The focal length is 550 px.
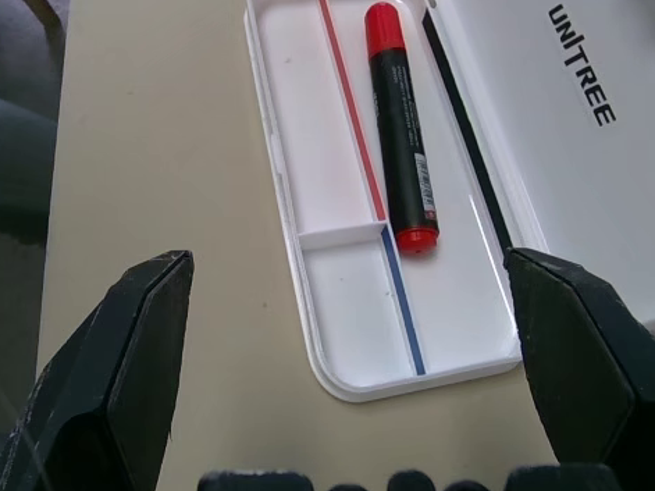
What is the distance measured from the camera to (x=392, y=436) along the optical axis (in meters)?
0.20

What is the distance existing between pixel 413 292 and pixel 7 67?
45.83 inches

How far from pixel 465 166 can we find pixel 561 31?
0.06m

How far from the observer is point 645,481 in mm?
82

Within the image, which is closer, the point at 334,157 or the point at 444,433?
the point at 444,433

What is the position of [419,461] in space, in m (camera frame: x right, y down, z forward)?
(0.033, 0.077, 0.199)

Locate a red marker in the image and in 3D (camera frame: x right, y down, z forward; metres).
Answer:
(401, 128), at (0.031, -0.049, 0.233)

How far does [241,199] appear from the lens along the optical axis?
0.23 meters

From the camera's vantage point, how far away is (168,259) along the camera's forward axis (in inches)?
4.59

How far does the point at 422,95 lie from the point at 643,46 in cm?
9.4

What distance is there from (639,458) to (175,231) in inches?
7.11

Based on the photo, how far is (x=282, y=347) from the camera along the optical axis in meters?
0.21

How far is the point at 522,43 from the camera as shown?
22.6cm

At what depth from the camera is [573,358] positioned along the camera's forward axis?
9.6 cm

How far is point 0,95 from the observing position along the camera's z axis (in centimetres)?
105.5

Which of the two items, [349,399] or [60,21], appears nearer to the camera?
[349,399]

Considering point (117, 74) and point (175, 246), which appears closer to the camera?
point (175, 246)

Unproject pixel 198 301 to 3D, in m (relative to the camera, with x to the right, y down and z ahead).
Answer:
(-0.050, 0.022, 0.212)
